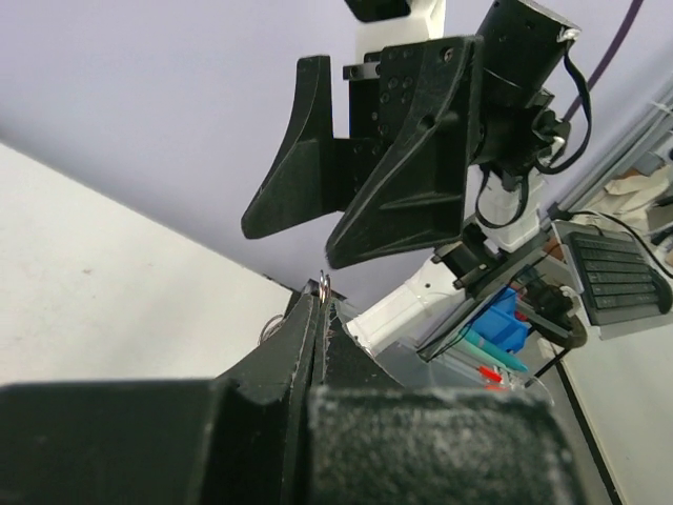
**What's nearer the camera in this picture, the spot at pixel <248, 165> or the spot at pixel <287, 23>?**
In the comparison between the spot at pixel <248, 165> and the spot at pixel <287, 23>, the closer to the camera is the spot at pixel <287, 23>.

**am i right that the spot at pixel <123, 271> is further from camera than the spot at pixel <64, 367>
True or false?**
true

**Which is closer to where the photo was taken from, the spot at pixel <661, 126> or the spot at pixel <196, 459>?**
The nearer to the camera, of the spot at pixel <661, 126> and the spot at pixel <196, 459>, is the spot at pixel <196, 459>.

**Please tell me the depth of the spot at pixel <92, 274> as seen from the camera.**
The spot at pixel <92, 274> lies at roughly 25.4in from the camera.

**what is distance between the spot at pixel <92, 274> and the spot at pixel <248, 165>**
Between the spot at pixel <92, 274> and the spot at pixel <248, 165>, the distance is 12.5in.

